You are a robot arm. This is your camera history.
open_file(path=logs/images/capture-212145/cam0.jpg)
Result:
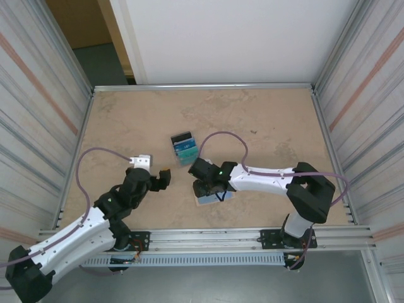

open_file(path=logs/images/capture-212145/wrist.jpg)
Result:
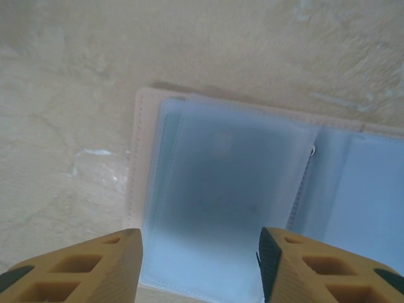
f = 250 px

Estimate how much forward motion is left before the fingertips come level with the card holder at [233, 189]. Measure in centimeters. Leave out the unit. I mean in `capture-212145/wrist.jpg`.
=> 2.8
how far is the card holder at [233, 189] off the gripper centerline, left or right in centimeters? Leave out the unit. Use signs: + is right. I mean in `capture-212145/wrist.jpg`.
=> +1.5
